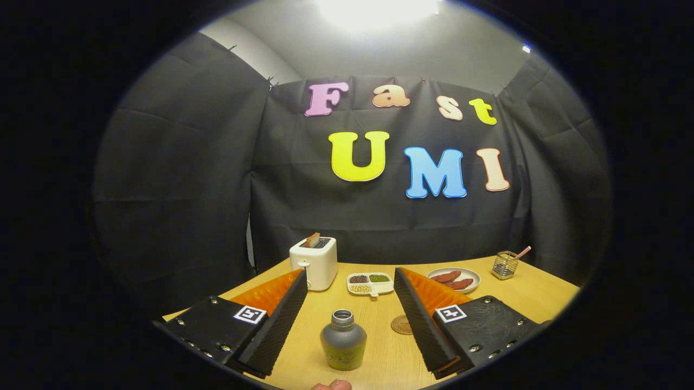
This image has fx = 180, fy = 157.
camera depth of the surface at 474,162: 83 centimetres.
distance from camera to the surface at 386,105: 91 centimetres.
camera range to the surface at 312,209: 87 centimetres.
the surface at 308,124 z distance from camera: 91 centimetres.
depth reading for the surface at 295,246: 52 centimetres.
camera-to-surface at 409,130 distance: 88 centimetres.
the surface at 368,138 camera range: 89 centimetres.
